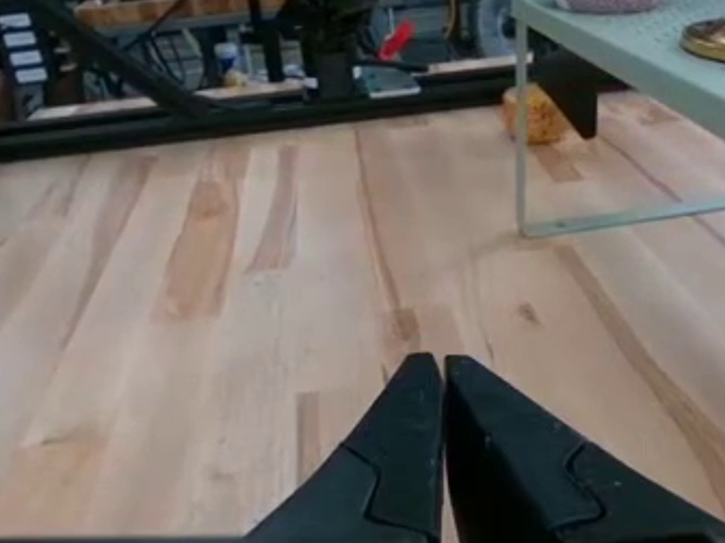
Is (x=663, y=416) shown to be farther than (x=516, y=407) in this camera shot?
Yes

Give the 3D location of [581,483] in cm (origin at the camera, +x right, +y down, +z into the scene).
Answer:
(2.1, 2.0, 6.6)

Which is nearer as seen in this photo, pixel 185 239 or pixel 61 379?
pixel 61 379

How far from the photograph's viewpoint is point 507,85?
69.7 cm

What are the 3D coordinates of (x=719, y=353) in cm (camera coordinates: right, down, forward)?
(17.4, 4.0, 33.5)

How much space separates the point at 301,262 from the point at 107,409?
0.156m

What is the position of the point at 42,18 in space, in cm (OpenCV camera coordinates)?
(-28.8, -22.8, 64.0)

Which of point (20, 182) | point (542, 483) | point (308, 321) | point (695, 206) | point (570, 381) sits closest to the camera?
point (542, 483)

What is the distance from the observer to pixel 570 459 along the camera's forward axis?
0.071m

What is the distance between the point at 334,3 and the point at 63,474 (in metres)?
0.484

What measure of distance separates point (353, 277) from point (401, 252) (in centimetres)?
4.0

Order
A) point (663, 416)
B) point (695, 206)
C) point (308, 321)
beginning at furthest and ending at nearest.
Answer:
point (695, 206) > point (308, 321) > point (663, 416)

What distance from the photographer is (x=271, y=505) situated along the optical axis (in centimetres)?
28.4

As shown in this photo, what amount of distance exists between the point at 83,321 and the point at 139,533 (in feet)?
0.584

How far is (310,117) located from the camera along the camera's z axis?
68.4 centimetres

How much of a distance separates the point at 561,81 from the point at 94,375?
364 mm

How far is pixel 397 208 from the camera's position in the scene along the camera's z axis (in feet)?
1.678

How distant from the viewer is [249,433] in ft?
1.058

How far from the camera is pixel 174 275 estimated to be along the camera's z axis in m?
0.458

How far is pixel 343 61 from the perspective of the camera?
26.80 inches

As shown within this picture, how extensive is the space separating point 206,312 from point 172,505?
0.144 m

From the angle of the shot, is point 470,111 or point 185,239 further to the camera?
point 470,111

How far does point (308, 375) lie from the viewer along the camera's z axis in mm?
354
